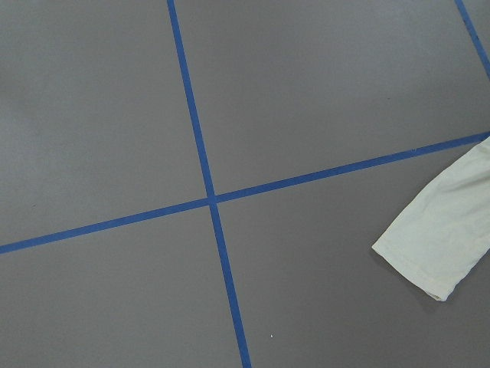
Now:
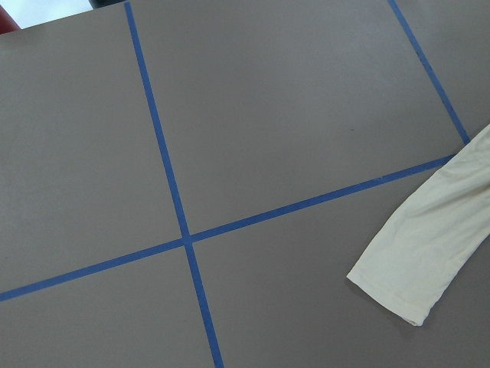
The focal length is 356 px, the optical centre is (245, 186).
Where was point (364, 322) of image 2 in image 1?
[386, 293]
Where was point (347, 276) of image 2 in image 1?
[373, 246]
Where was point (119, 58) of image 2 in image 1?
[151, 11]
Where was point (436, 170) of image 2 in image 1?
[475, 145]
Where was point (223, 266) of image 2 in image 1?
[247, 228]
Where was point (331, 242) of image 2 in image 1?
[359, 212]
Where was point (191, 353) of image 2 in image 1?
[211, 309]
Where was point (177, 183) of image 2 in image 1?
[204, 143]
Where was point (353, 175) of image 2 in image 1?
[386, 145]
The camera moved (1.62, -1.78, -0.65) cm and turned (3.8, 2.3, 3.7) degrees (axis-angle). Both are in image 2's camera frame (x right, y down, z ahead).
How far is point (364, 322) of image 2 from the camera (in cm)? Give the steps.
Same point in image 1: (386, 293)
Lens distortion: small
Corrected for the turn = (386, 293) rotated by (-3.8, -2.3, -3.7) degrees = (380, 308)
Shift in x = 380 - 364 = 16 px
Pixels from centre = 380 - 245 = 135 px
Depth = (focal length * move right - pixels from centre * move ahead) / shift = (356 * 1.62 - 135 * (-0.65)) / 16 = (576.72 - (-87.75)) / 16 = 664.47 / 16 = 41.5 cm
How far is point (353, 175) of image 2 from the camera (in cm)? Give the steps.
Same point in image 1: (386, 145)
Lens distortion: small
Corrected for the turn = (386, 145) rotated by (-3.8, -2.3, -3.7) degrees = (367, 161)
Shift in x = 367 - 353 = 14 px
Pixels from centre = 367 - 245 = 122 px
Depth = (focal length * move right - pixels from centre * move ahead) / shift = (356 * 1.62 - 122 * (-0.65)) / 14 = (576.72 - (-79.3)) / 14 = 656.02 / 14 = 46.9 cm
